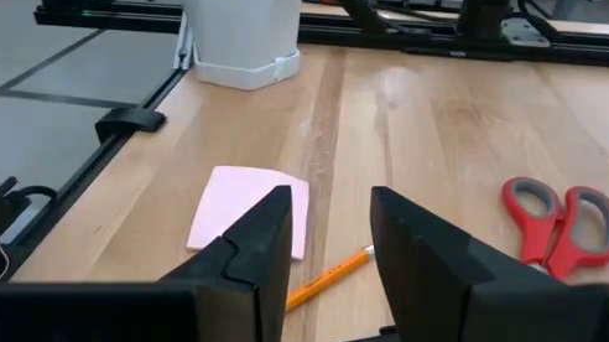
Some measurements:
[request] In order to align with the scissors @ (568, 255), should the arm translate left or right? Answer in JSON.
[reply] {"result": "right"}
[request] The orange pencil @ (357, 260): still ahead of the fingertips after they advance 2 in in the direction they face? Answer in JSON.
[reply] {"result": true}
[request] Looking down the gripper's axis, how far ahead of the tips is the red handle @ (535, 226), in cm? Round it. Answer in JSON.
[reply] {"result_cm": 13}
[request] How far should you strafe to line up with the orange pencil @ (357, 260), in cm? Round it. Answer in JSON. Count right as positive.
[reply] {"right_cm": 3}
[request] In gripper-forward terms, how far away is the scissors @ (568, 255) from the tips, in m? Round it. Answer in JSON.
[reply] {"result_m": 0.11}
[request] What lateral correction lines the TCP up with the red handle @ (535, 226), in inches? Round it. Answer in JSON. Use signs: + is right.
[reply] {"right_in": 6}
